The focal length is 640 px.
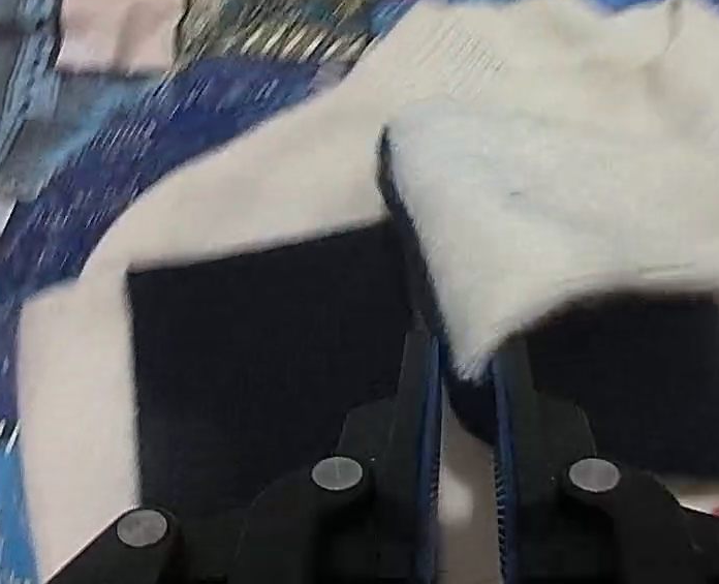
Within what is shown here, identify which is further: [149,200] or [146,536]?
[149,200]

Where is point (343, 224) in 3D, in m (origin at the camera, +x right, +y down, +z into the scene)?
(-0.006, -0.023, 0.223)

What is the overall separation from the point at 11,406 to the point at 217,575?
24.3cm

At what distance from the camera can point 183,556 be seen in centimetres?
7.4

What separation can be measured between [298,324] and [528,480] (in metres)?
0.13

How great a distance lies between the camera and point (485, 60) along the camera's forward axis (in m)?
0.24

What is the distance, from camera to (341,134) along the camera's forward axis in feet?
0.77

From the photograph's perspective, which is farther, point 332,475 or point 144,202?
point 144,202

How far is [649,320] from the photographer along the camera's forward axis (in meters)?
0.17

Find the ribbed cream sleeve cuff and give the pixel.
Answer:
(549,229)

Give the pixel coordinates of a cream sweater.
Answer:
[673,147]

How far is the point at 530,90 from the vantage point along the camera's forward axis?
0.23 meters

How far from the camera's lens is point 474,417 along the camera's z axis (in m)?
0.16

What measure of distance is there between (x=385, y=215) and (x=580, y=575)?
0.541ft

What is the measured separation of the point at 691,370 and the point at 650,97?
0.12 m

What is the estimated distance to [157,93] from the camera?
0.29m

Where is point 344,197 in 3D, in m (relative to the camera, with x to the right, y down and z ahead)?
(-0.006, -0.033, 0.226)

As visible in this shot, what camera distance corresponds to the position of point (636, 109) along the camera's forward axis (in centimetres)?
22.6
